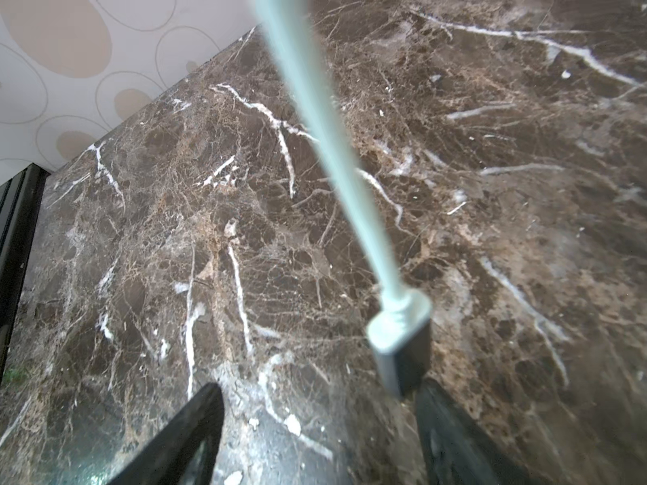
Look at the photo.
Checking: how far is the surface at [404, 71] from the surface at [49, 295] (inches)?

about 15.1 inches

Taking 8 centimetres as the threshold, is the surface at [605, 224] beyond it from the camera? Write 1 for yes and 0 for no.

1

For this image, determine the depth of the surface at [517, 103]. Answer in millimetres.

about 184 millimetres

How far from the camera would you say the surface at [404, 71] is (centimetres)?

about 23.6 centimetres

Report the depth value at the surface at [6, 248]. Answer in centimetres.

about 32.6 centimetres

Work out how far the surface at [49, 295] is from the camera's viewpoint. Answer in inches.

about 10.2 inches

